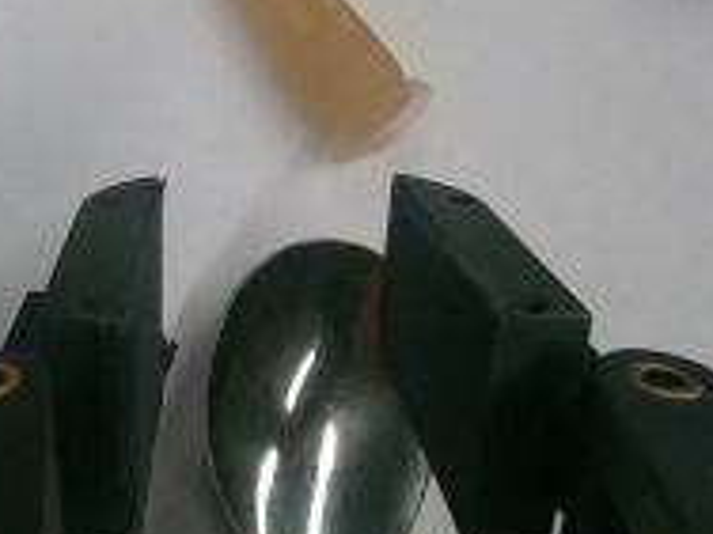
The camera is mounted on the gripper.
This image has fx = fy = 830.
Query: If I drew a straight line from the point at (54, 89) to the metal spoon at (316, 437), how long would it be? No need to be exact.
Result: ~0.09 m
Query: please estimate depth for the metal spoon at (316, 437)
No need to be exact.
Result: ~0.10 m
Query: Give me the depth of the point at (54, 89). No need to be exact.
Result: ~0.15 m
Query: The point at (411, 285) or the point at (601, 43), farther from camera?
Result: the point at (601, 43)
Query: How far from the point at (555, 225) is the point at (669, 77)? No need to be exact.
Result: ~0.06 m
